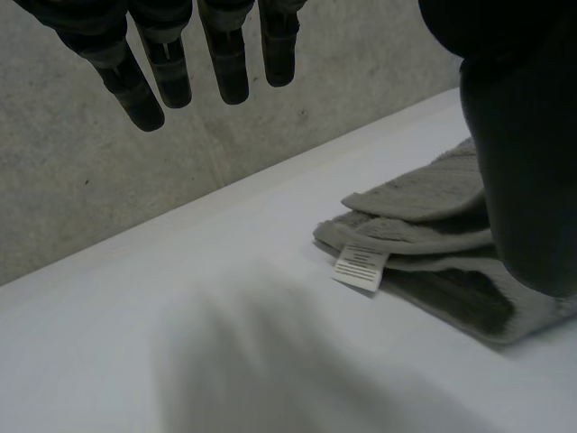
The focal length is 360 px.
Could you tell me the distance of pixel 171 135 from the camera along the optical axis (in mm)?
621

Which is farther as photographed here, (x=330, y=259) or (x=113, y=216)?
(x=113, y=216)

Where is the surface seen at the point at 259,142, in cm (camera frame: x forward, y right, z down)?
(69.8, -5.9, -15.1)

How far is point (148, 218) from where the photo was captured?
0.627 metres

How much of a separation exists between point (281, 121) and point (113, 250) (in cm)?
39.2

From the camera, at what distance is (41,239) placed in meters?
0.560

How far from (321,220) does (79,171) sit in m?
0.404

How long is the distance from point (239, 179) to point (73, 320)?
1.265 ft

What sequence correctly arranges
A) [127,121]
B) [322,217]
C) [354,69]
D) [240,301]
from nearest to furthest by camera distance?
[240,301] → [322,217] → [127,121] → [354,69]

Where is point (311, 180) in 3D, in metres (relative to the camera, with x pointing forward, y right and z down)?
(0.579, 0.036, -0.063)

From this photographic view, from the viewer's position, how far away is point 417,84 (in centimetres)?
85.6

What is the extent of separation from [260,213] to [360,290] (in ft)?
0.788

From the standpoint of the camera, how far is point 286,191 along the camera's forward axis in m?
0.565

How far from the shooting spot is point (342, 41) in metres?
0.741

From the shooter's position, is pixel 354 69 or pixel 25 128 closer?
pixel 25 128

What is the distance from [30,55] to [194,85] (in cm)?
23.6

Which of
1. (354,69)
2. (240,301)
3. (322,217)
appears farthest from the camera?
(354,69)

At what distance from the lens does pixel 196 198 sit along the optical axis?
65.9 centimetres

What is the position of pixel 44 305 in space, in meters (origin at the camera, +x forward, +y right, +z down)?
(0.434, -0.303, 0.106)

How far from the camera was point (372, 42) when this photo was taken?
77.6 centimetres

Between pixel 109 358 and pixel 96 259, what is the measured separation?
0.855 ft

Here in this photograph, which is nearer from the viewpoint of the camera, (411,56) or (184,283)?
(184,283)

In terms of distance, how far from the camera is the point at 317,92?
73.6cm
